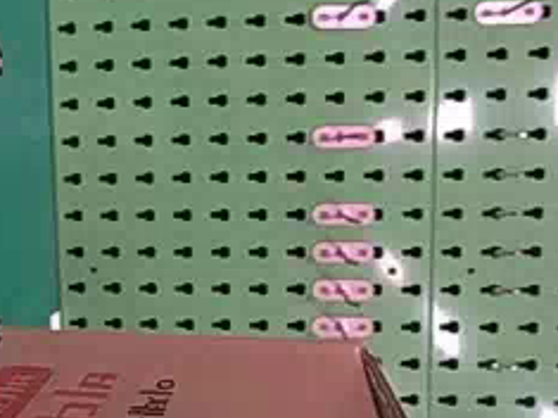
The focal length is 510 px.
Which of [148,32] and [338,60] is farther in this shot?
[338,60]

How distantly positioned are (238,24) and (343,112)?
6.99 inches

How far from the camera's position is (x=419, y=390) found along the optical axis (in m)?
0.736

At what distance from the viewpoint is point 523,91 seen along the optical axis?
687 mm

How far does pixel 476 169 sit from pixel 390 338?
252mm

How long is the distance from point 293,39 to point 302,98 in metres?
0.080

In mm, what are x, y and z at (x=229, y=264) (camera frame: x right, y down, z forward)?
(-70, 76, 700)

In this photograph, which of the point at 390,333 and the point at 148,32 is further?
the point at 390,333

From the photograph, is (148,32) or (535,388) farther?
(535,388)

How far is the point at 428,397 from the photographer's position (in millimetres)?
737

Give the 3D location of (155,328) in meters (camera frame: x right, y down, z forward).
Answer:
(-0.175, 0.169, 0.710)

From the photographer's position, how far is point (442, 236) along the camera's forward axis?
70.8 cm

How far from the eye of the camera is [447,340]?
0.728 m

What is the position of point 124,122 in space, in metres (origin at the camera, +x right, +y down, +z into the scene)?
(-0.207, -0.116, 0.666)

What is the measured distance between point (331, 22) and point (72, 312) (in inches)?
20.76

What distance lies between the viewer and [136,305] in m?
0.701

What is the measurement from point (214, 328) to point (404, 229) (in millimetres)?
292

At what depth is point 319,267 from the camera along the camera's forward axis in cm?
70.7

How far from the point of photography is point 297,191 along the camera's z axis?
2.264 ft

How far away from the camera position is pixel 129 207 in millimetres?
681

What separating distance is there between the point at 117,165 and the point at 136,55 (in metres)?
0.147
